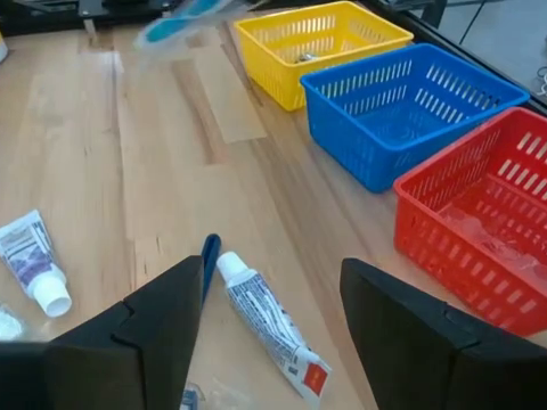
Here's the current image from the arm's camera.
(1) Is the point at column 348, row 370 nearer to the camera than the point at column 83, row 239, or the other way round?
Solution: the point at column 348, row 370
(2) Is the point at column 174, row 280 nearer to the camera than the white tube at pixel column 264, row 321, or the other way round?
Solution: the point at column 174, row 280
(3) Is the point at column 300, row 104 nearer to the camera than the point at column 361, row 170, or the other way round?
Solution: the point at column 361, row 170
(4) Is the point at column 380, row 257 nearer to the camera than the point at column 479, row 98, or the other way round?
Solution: the point at column 380, row 257
